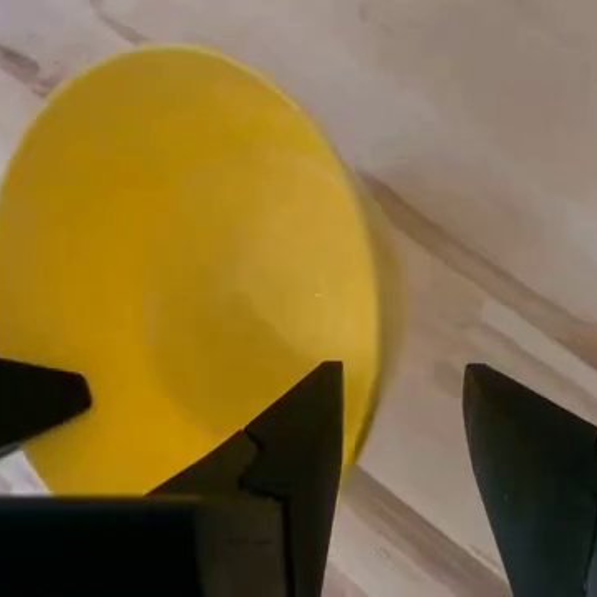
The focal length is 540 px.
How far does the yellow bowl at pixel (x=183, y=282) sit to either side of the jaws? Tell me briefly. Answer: Approximately 6.8 cm to the left.
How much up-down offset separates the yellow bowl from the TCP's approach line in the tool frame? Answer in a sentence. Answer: Go 0.2 cm up.
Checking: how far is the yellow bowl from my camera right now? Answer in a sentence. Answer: It's 17.6 cm away.
